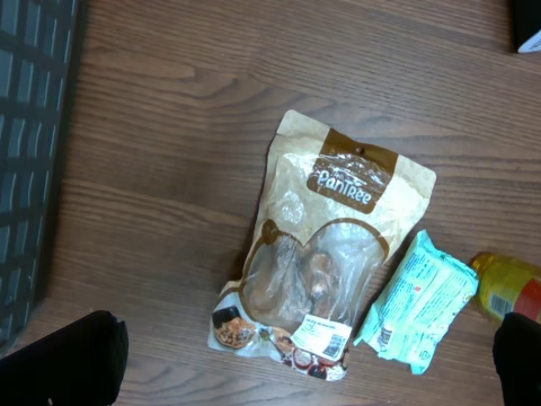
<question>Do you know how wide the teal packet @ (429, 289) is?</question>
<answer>About 7.1 centimeters across.</answer>
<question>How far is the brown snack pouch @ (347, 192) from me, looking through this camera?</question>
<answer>I'd estimate 33.2 centimeters.</answer>
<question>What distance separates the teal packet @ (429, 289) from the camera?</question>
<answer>I'd estimate 33.6 centimeters.</answer>
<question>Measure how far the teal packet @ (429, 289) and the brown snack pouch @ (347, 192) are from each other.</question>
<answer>~11.7 centimeters</answer>
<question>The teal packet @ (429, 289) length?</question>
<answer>I'd put the teal packet @ (429, 289) at 11.5 centimeters.</answer>
